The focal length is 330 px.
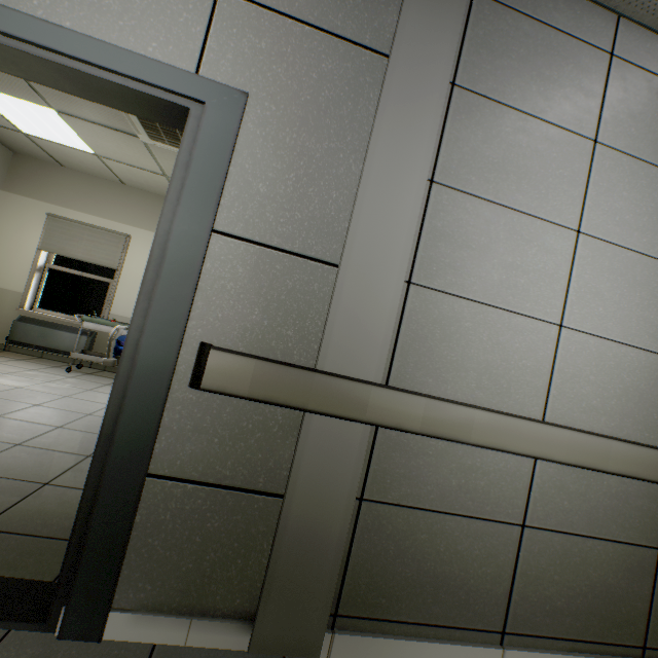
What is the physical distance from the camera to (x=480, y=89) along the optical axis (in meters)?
1.58

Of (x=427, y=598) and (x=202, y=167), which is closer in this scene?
(x=202, y=167)

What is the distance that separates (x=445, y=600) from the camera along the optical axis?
4.85 feet

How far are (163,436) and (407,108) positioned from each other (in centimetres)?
175

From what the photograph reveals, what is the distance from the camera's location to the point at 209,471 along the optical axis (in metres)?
1.32

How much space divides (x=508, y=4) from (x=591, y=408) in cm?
204

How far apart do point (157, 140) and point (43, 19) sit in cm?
304

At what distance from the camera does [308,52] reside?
1.44 m

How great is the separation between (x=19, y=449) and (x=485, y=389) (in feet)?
10.5

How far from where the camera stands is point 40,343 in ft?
18.0

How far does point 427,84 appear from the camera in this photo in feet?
4.94

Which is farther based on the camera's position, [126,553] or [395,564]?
[395,564]

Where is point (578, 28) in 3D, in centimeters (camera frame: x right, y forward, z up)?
(128, 169, 154)

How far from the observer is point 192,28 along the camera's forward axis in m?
1.36

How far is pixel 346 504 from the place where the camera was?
4.56ft

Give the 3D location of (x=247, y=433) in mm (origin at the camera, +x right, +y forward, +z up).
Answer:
(-337, 1354, -430)

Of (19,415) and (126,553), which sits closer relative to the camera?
(126,553)

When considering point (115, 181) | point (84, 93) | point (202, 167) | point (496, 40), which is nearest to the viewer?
point (202, 167)

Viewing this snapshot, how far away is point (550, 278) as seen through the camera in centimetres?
162

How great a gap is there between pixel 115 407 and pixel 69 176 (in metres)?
6.57

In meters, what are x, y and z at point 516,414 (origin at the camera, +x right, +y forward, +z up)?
(0.87, 1.52, -0.40)

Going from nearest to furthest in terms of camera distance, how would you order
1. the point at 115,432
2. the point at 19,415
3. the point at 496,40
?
the point at 115,432, the point at 496,40, the point at 19,415

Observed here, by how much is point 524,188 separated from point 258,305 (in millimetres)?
1403
